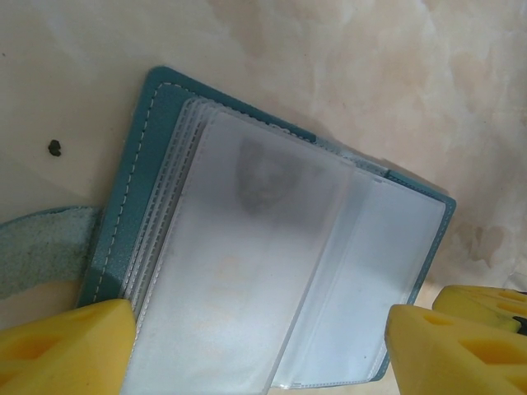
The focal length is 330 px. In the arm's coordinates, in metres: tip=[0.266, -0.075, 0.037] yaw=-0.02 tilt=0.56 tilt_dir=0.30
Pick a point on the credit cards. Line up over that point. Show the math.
Credit cards: pixel (246, 263)
Where the gripper would land: (233, 288)
Gap right in the image: about 0.005 m
Gap up in the image: about 0.008 m
Image right, in the arm's axes = (cos(yaw), sin(yaw)) = (cos(-0.02), sin(-0.02)) = (1.000, -0.020)
Image up, in the arm's axes = (-sin(yaw), cos(yaw)) = (0.020, 1.000)
Move = gap right * image right + gap up * image up = 0.005 * (1.000, -0.020) + 0.008 * (0.020, 1.000) = (0.005, 0.008) m
New position = tip + move = (0.266, -0.075) + (0.005, 0.008) = (0.271, -0.067) m
Distance to move = sqrt(0.005^2 + 0.008^2) = 0.009 m
Lined up before the move (within 0.02 m)? 0.009 < 0.02, so yes
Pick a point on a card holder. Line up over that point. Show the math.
Card holder: pixel (123, 206)
Where the gripper would land: (233, 288)
Gap right in the image: about -0.031 m
Gap up in the image: about 0.032 m
Image right, in the arm's axes = (cos(yaw), sin(yaw)) = (cos(-0.02), sin(-0.02)) = (1.000, -0.020)
Image up, in the arm's axes = (-sin(yaw), cos(yaw)) = (0.020, 1.000)
Move = gap right * image right + gap up * image up = -0.031 * (1.000, -0.020) + 0.032 * (0.020, 1.000) = (-0.030, 0.033) m
New position = tip + move = (0.266, -0.075) + (-0.030, 0.033) = (0.236, -0.042) m
Distance to move = sqrt((-0.030)^2 + 0.033^2) = 0.045 m
Lined up before the move (within 0.02 m)? 0.045 >= 0.02, so no
